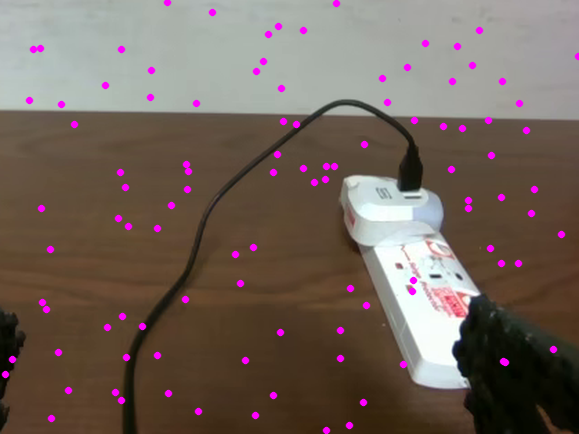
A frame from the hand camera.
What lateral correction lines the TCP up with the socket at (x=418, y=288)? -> About 0.124 m right, I think.
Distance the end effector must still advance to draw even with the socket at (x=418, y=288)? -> Estimated 0.166 m.
